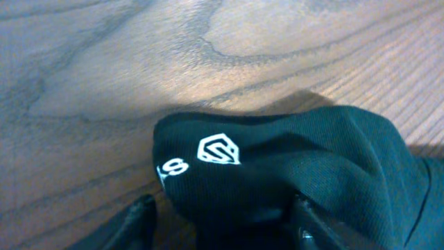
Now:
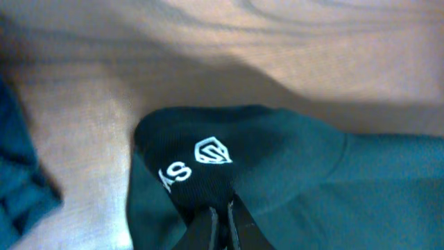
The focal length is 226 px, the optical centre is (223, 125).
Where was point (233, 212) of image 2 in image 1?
on the gripper
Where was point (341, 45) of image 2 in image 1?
[389, 56]
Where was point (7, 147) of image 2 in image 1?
out of view
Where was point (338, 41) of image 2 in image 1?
[382, 52]
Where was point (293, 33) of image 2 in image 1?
[308, 69]
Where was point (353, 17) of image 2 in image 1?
[388, 10]
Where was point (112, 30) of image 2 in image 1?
out of view
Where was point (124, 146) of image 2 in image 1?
out of view
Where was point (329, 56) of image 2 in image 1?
[378, 81]
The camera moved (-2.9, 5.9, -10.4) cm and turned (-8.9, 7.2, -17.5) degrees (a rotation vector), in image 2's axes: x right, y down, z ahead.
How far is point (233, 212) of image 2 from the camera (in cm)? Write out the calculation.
In image 1: it moves with the camera, so can't triangulate
Depth ≈ 7.3 cm
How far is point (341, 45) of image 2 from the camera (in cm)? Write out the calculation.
In image 1: (389, 56)
Lens distortion: small
Without the rotation = (389, 56) rotated by (8.9, -7.2, 17.5) degrees = (372, 72)
Shift in x = 372 - 341 = 31 px
Pixels from centre = 372 - 223 = 149 px
Depth = (focal length * move right - pixels from centre * move ahead) / shift = (226 * (-2.9) - 149 * (-10.4)) / 31 = (-655.4 - (-1549.6)) / 31 = 894.2 / 31 = 28.8 cm
